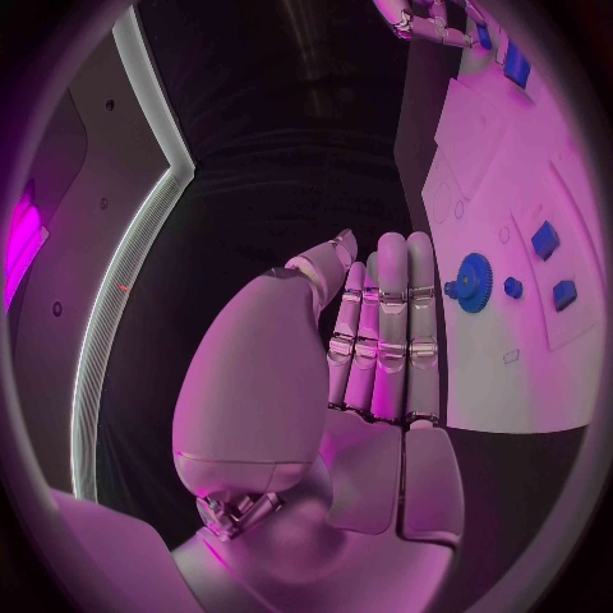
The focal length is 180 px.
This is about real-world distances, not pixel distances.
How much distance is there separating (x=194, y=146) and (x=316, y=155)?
128.5 centimetres

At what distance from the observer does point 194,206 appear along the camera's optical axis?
3.528 feet

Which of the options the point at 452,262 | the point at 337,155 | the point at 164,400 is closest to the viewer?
the point at 452,262

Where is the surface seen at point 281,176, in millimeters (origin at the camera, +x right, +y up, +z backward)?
(-177, 663, -978)

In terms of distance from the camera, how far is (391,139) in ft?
2.61

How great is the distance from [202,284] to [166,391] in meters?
0.47

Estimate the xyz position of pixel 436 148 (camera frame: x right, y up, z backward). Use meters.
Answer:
(0.252, 0.251, -0.233)

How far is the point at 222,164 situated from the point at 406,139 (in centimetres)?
142.6

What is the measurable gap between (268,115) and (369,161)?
765 mm

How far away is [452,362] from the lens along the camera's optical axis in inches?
7.84

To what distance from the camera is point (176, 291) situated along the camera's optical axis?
0.80 m

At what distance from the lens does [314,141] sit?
967mm

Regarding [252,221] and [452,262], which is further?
[252,221]

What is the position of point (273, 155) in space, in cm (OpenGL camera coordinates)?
(-25.4, 87.2, -104.9)

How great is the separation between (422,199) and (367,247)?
1.312 feet

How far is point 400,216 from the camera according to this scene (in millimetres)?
744

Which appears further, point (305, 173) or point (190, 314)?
point (305, 173)

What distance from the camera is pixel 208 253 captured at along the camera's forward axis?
2.811 ft

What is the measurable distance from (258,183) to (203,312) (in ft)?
2.45

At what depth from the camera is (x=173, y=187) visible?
1.15m

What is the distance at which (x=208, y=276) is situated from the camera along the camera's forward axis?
0.80 metres

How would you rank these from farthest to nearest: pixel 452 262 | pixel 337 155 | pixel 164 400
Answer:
pixel 337 155
pixel 164 400
pixel 452 262

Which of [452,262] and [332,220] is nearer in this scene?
[452,262]
